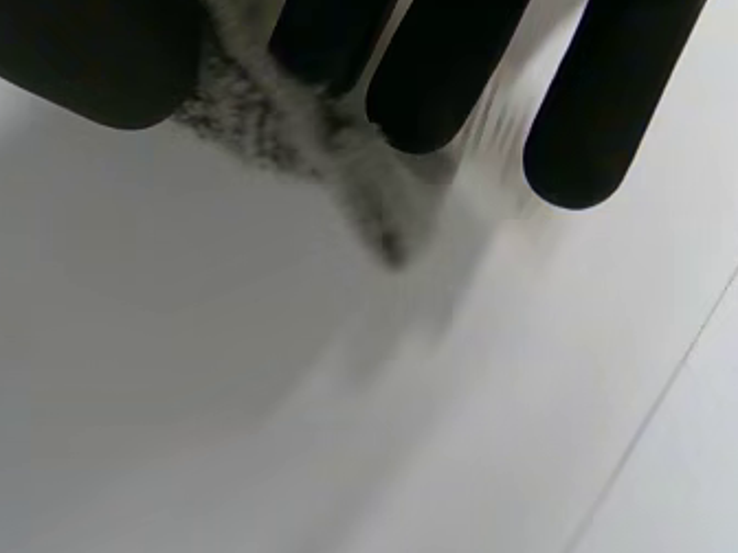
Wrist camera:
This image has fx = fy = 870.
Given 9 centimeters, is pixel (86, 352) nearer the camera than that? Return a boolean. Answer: false
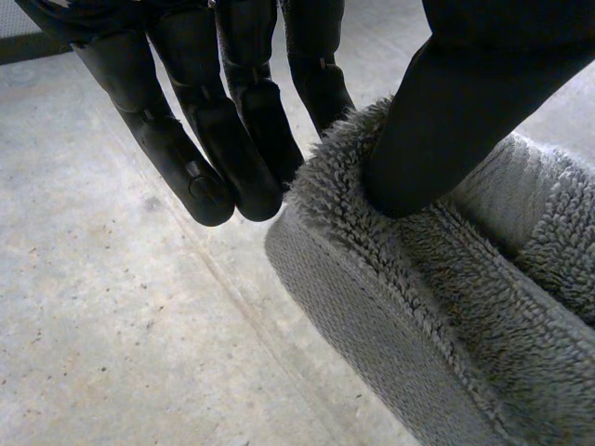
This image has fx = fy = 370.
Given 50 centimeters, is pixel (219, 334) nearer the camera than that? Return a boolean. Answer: false
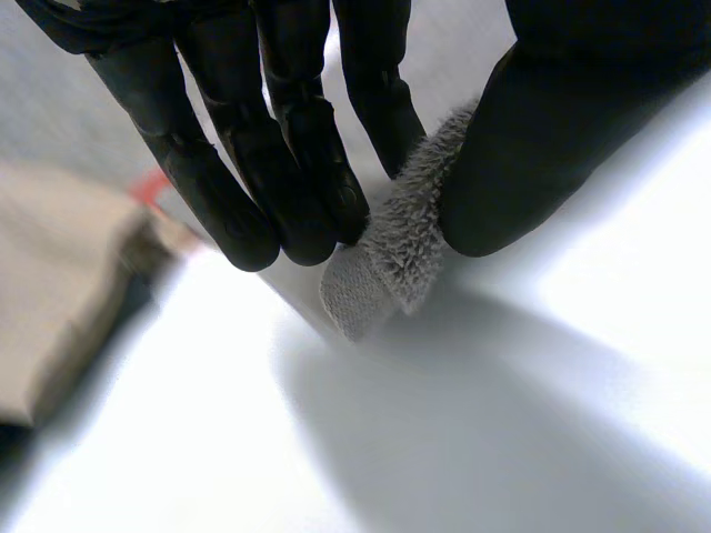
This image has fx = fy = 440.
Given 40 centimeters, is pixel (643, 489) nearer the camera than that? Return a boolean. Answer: true
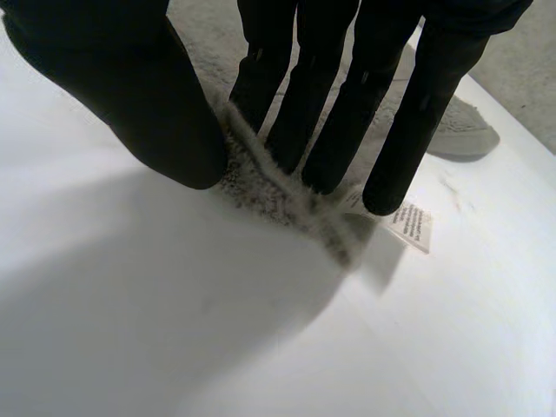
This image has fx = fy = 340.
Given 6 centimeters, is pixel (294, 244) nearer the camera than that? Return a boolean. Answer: false
